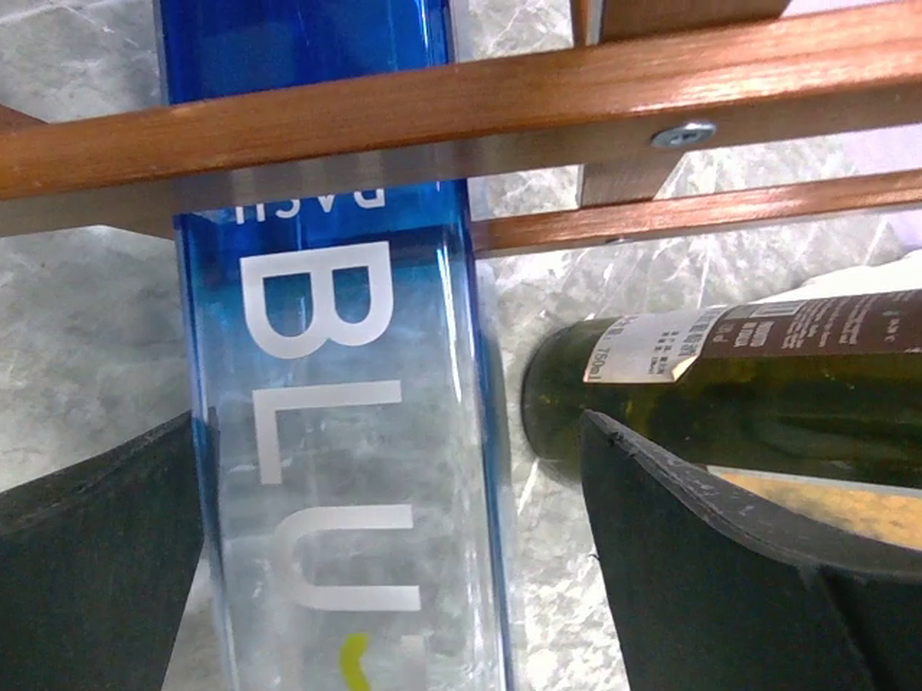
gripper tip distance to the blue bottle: 3.3 cm
